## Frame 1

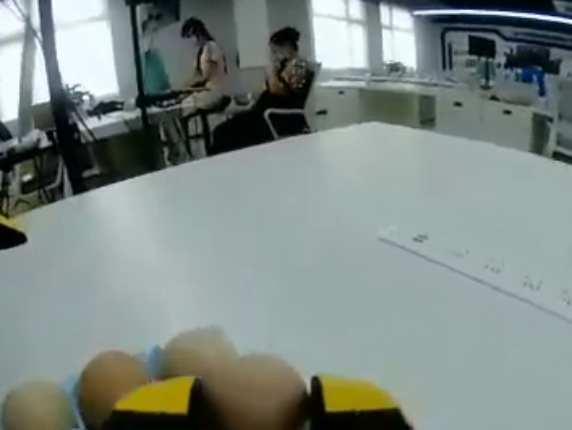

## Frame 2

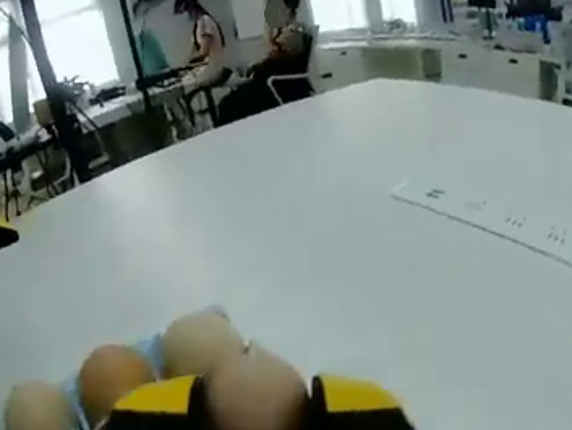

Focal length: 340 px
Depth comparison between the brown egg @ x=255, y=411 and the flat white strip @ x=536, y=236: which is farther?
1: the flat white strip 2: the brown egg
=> 1
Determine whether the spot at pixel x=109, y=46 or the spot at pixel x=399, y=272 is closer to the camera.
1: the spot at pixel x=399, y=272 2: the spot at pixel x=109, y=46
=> 1
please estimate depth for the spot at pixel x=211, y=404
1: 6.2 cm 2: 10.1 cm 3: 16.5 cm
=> 2
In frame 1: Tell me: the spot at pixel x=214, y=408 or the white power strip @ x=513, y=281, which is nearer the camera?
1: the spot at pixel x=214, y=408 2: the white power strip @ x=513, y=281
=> 1
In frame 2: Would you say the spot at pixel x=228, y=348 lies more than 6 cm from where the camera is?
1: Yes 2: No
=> 1
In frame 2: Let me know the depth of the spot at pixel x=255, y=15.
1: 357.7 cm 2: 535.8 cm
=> 1
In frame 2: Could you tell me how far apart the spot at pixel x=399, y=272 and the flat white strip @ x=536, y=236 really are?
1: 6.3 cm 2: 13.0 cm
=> 2
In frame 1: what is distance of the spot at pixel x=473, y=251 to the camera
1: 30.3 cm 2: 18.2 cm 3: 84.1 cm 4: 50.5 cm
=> 1
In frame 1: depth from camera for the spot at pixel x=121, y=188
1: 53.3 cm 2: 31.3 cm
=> 1
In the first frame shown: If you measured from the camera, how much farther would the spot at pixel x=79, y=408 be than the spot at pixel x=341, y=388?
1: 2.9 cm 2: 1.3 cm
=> 1
